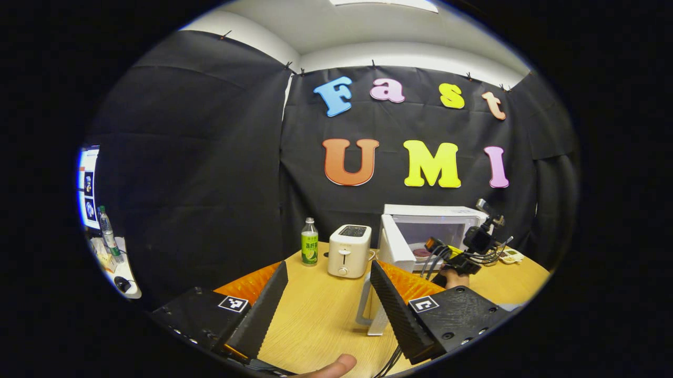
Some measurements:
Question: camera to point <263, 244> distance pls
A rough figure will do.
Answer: 0.81 metres.

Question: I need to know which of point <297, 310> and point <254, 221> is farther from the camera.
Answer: Point <254, 221>.

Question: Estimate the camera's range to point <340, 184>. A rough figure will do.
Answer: 0.89 metres.

